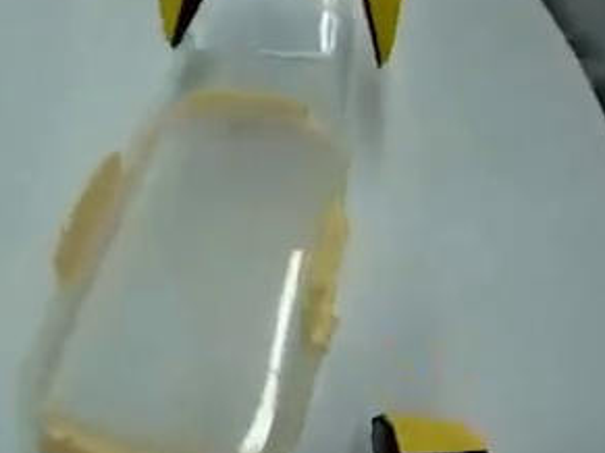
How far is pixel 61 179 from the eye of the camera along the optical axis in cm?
20.8

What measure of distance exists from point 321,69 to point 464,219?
0.419 ft

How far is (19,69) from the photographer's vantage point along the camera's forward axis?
26.1cm

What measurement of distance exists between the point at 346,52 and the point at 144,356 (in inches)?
8.79

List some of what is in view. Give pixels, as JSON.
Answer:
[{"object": "clear plastic container", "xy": [186, 302]}]

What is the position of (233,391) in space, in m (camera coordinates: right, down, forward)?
(-0.024, 0.063, 0.160)

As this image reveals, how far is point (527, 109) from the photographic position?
266mm

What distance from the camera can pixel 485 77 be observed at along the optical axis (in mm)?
279

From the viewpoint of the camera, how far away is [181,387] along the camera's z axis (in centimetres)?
15.9

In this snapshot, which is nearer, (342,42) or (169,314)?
(169,314)

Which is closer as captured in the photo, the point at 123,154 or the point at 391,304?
the point at 391,304

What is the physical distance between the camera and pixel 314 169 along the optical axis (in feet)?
0.726

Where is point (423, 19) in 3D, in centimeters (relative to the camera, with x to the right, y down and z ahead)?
(10.4, -15.7, 31.2)

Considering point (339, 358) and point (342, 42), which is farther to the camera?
point (342, 42)

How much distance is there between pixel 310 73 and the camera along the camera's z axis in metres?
0.264

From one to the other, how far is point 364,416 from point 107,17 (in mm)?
326

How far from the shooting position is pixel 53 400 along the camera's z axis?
0.485 feet

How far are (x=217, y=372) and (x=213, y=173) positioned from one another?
99mm
